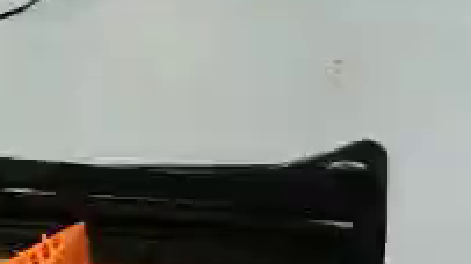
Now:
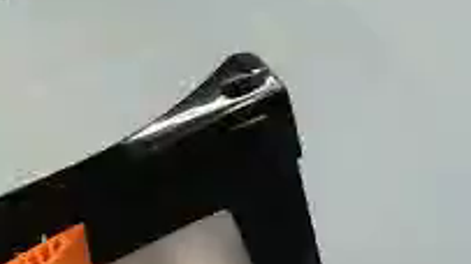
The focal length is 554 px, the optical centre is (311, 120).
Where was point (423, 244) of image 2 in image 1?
[466, 256]
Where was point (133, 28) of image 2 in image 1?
out of view
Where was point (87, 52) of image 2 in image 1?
[218, 4]
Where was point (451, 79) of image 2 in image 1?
out of view
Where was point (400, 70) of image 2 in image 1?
out of view
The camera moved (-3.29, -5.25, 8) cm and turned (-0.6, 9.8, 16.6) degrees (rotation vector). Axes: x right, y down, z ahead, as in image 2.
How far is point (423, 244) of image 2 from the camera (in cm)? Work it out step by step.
Same point in image 1: (466, 256)
Lens distortion: small
Corrected for the turn = (466, 256) rotated by (0.6, -9.8, -16.6) degrees = (398, 210)
Shift in y = 210 - 244 = -34 px
Pixels from centre = 210 - 120 = 90 px
Depth = (focal length * move down - pixels from centre * move ahead) / shift = (554 * (-5.25) - 90 * 8) / (-34) = (-2908.5 - 720) / (-34) = -3628.5 / (-34) = 106.7 cm
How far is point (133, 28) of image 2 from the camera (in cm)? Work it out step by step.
Same point in image 1: out of view, so can't triangulate
Estimated depth: about 181.7 cm
